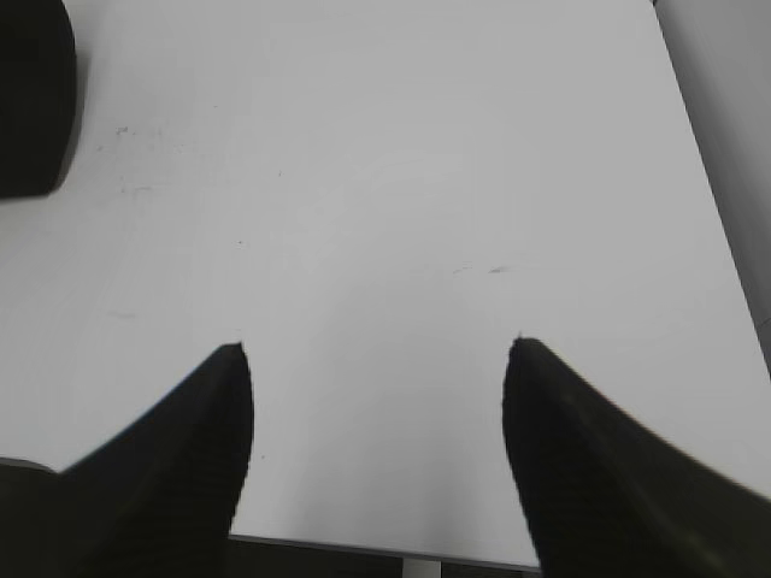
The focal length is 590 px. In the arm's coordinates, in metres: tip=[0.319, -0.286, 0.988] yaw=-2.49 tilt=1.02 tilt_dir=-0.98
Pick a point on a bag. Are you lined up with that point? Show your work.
Bag: pixel (30, 98)
Spot straight below the gripper: (336, 550)
Offset right in the image: about -0.189 m
Offset up in the image: about 0.236 m
Image right, in the arm's axes = (cos(yaw), sin(yaw)) = (cos(-2.49), sin(-2.49)) = (-0.795, -0.606)
Image up, in the arm's axes = (-sin(yaw), cos(yaw)) = (0.606, -0.795)
Move = offset right * image right + offset up * image up = -0.189 * (-0.795, -0.606) + 0.236 * (0.606, -0.795) = (0.293, -0.073) m
Target = tip + move = (0.319, -0.286) + (0.293, -0.073) = (0.612, -0.359) m
Distance to move = sqrt(0.293^2 + (-0.073)^2) = 0.302 m
Lined up (within 0.02 m)? 0.302 >= 0.02, so no
